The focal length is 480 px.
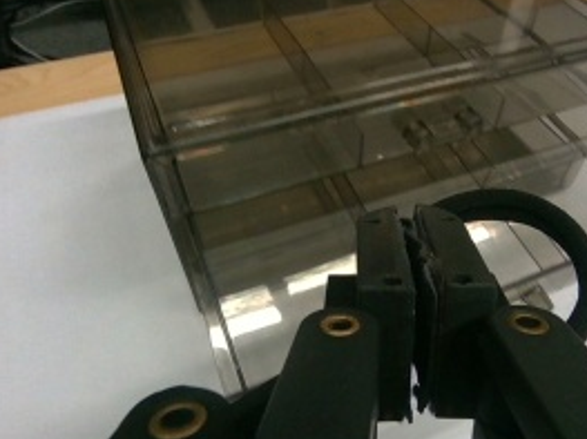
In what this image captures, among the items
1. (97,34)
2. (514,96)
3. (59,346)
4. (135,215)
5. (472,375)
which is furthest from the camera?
(97,34)

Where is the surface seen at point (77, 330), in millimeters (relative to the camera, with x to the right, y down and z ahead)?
(-101, 53, 243)

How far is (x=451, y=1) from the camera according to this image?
0.906ft

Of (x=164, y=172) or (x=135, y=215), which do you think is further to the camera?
(x=135, y=215)

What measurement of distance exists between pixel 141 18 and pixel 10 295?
0.151 m

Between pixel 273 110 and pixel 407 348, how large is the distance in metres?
0.120

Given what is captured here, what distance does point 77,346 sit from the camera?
0.237 metres

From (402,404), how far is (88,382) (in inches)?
7.36

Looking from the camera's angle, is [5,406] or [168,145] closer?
[168,145]

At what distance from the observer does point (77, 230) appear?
0.283 meters

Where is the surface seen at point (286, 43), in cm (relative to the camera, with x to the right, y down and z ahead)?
(-0.3, -9.1, 25.3)

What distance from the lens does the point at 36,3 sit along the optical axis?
1.681 metres

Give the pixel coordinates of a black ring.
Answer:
(545, 241)

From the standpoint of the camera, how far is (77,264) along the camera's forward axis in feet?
0.880

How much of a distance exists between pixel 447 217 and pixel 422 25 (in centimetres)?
20.4

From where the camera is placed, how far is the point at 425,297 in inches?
3.31

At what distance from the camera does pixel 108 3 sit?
0.783 feet

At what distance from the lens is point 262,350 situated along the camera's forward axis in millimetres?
227
